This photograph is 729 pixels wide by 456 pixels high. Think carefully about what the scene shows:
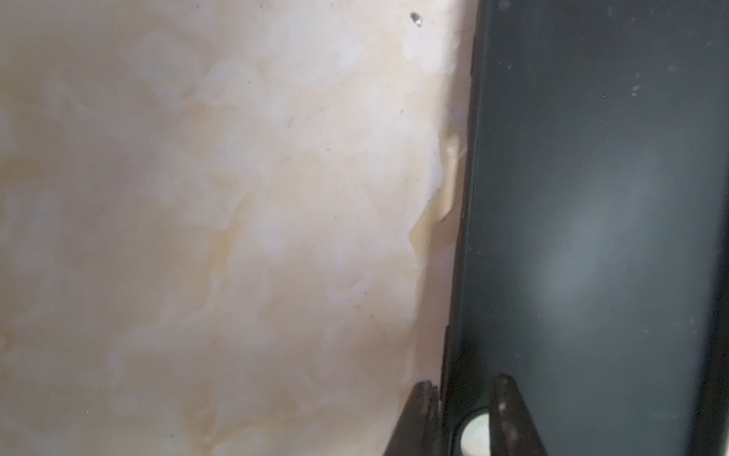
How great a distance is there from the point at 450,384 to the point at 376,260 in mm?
36

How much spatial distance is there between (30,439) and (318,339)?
0.08 meters

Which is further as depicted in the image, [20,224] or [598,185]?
[20,224]

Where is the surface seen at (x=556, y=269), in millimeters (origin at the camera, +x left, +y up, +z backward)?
(-49, -10, -99)

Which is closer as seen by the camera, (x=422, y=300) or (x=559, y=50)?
(x=559, y=50)

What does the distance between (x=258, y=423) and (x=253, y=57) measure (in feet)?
0.29

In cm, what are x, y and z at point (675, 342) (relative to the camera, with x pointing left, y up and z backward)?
(-8.2, -2.9, -9.8)

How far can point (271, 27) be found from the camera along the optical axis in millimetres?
99

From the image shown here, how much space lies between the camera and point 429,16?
0.09m

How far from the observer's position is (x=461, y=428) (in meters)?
0.12

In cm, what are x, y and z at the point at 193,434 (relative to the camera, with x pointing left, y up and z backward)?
(4.2, -4.9, -13.0)

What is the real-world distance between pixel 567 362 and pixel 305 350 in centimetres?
6.9

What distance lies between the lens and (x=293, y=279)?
11.4 cm

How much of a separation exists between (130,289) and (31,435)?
0.153ft

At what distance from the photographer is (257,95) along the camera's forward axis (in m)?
0.10

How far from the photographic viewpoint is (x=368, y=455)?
0.12m

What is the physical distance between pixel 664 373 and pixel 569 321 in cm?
3.1

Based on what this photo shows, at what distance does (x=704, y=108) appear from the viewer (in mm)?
82

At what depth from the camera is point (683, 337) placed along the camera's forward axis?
98 millimetres

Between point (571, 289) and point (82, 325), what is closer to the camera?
point (571, 289)

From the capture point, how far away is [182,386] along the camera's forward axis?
127 millimetres
